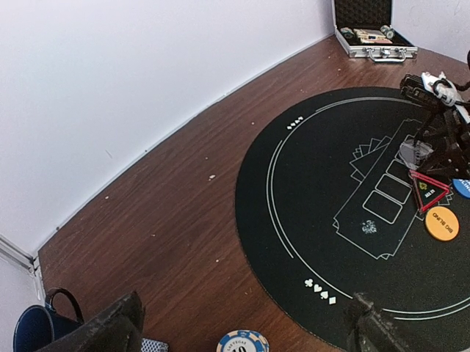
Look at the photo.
How far ahead of the fingertips is the orange disc, measured along the gripper's pointing direction (cm)? A rough figure will do.
approximately 13 cm
From the wrist camera, does the red triangle marker show up left or right of the gripper?
right
Along the gripper's forward direction, how far do the fingertips have left to the red triangle marker (cm)? A rough figure will do.
approximately 18 cm
